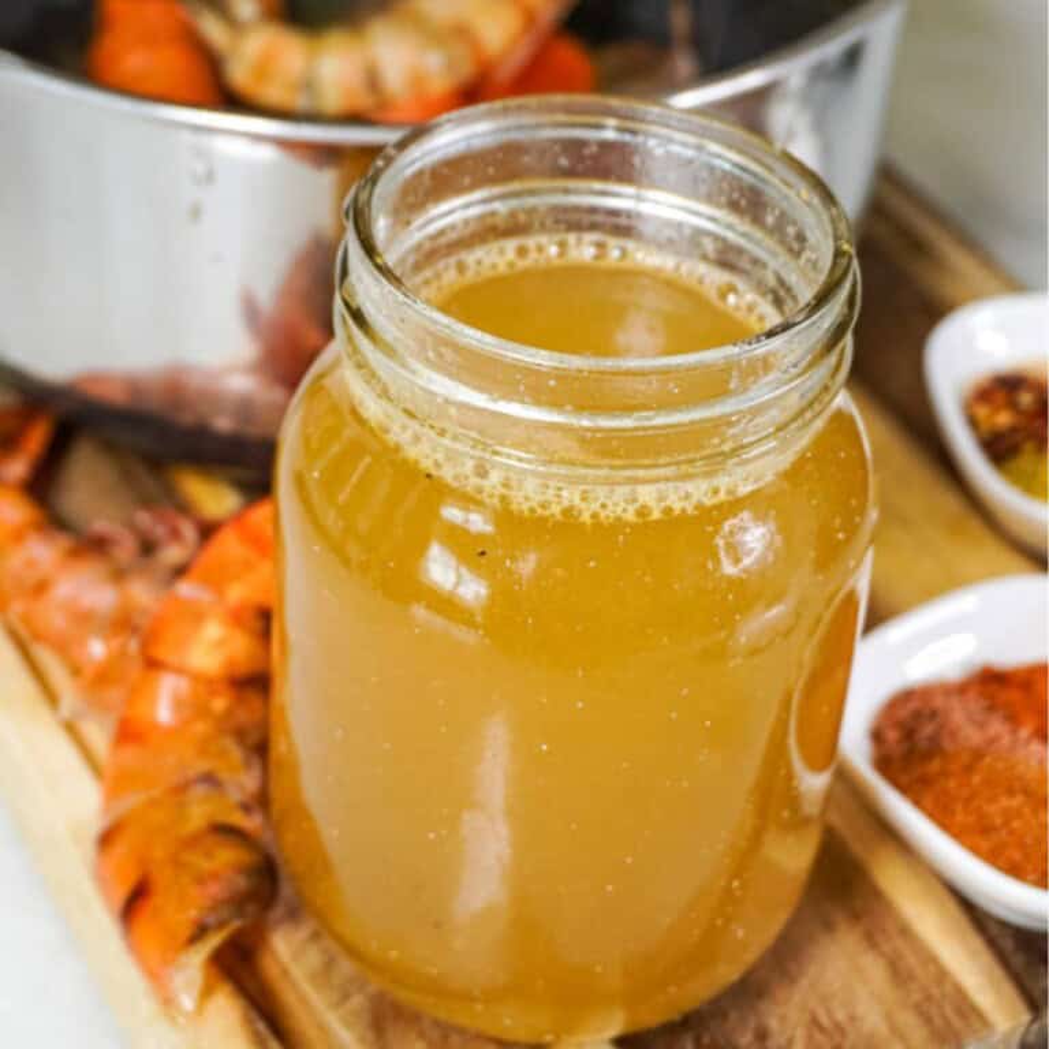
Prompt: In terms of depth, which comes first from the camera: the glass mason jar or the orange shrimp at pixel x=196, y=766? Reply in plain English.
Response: Closer: the glass mason jar

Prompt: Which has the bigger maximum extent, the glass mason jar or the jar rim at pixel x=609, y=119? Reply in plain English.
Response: The glass mason jar is larger.

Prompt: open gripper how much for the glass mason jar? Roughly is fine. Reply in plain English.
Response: Somewhere near 8 centimetres.

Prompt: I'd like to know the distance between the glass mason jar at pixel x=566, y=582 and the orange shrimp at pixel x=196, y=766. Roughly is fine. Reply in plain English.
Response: Looks like 11 centimetres.

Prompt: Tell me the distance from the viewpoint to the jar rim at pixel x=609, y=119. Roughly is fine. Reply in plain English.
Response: About 39 centimetres.

